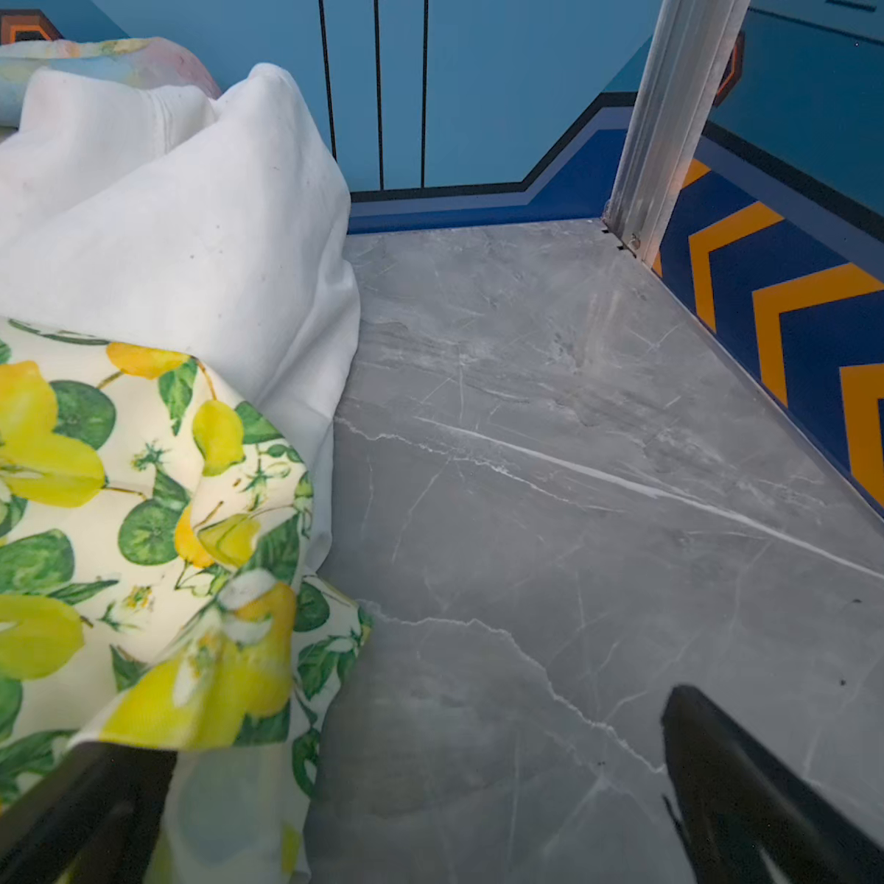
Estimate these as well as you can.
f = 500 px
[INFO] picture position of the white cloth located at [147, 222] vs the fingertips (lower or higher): Higher.
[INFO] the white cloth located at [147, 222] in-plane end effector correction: Left by 9.1 cm; up by 7.0 cm.
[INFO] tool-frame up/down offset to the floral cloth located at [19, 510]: Up by 0.9 cm.
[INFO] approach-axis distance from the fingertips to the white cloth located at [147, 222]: 12.1 cm.
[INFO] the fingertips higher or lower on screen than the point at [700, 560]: Lower.
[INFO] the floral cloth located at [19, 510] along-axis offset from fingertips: 4.8 cm.
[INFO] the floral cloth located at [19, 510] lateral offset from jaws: Left by 10.5 cm.
